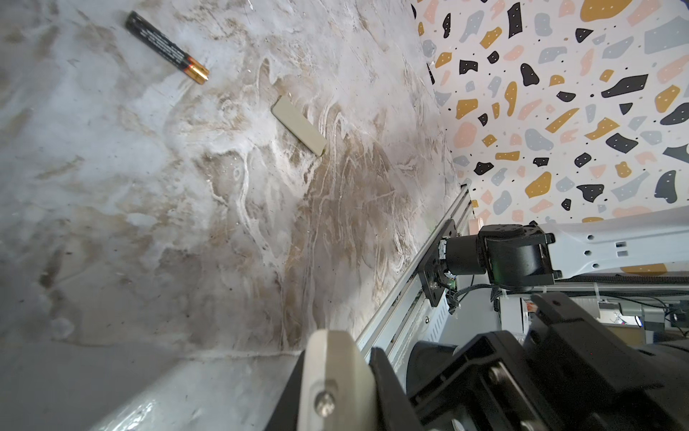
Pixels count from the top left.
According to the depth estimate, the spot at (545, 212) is 59.6 cm from the camera.
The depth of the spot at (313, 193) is 22.9 cm.
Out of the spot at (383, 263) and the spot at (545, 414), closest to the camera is the spot at (545, 414).
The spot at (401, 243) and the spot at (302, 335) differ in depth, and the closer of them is the spot at (302, 335).
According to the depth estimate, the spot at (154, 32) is 14.2 cm from the camera.
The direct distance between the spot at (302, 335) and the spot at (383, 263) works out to 13.8 cm.
